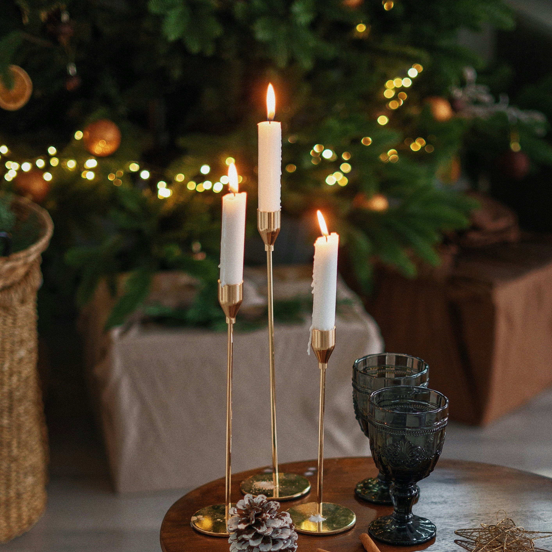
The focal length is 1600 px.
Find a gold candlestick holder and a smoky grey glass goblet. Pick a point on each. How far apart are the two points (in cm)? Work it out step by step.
Gold candlestick holder: pixel (279, 478), depth ≈ 164.0 cm
Smoky grey glass goblet: pixel (405, 455), depth ≈ 146.8 cm
Difference across the image ≈ 12.7 cm
Depth difference = 164.0 - 146.8 = 17.2 cm
Straight-line distance = √(difference across the image² + depth difference²) = √(12.7² + 17.2²) = 21.4 cm
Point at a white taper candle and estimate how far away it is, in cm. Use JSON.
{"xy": [269, 159], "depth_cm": 147.0}
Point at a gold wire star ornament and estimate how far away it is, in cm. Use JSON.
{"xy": [502, 541], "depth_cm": 151.1}
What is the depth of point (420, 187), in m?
2.47
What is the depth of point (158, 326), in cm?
235.4
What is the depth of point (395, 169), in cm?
244.9
